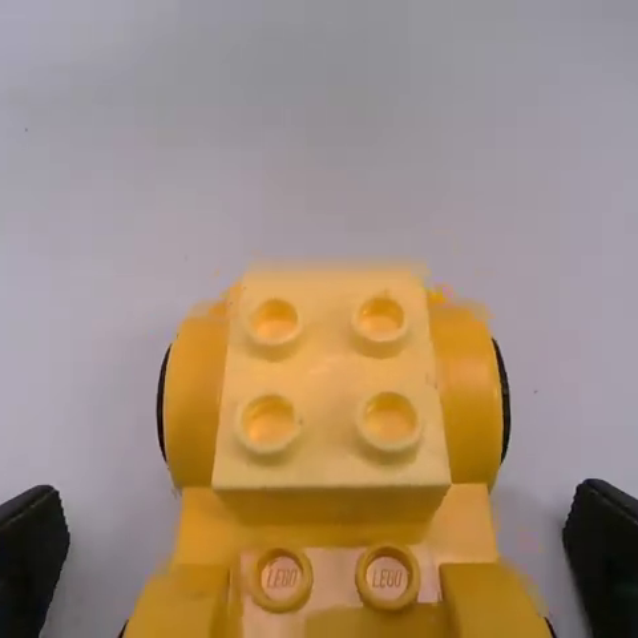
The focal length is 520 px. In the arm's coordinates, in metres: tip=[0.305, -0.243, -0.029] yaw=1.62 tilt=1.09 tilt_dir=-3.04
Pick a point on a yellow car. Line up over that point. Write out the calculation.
Yellow car: at (332, 517)
Spot straight below the gripper: (318, 512)
Gap right in the picture ≈ 0.004 m
Gap up in the picture ≈ -0.005 m
Picture right, in the arm's axes = (cos(yaw), sin(yaw)) = (cos(1.62), sin(1.62)) = (-0.049, 0.999)
Picture up, in the arm's axes = (-sin(yaw), cos(yaw)) = (-0.999, -0.049)
Move = gap right · picture right + gap up · picture up = 0.004 · (-0.049, 0.999) + (-0.005) · (-0.999, -0.049) = (0.005, 0.004) m
Target = tip + move = (0.305, -0.243) + (0.005, 0.004) = (0.310, -0.239) m
Distance to move = √(0.005² + 0.004²) = 0.006 m
Already lined up (within 0.02 m)? 0.006 < 0.02, so yes
